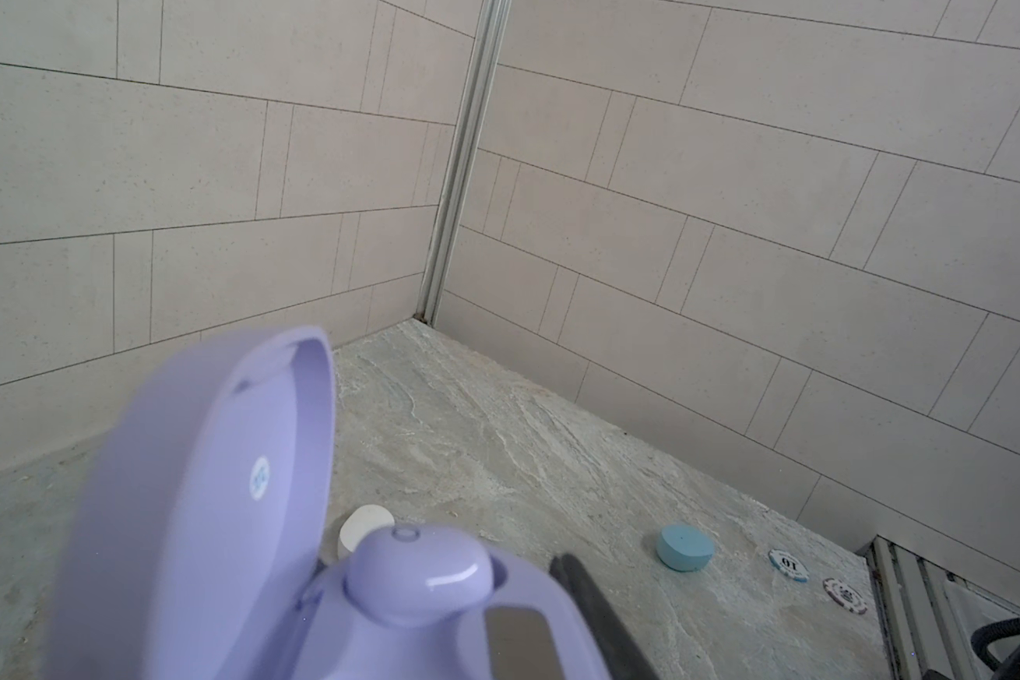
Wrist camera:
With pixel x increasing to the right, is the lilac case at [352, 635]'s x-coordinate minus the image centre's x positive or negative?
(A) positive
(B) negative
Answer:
B
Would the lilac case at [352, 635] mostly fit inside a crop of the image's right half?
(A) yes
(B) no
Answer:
B
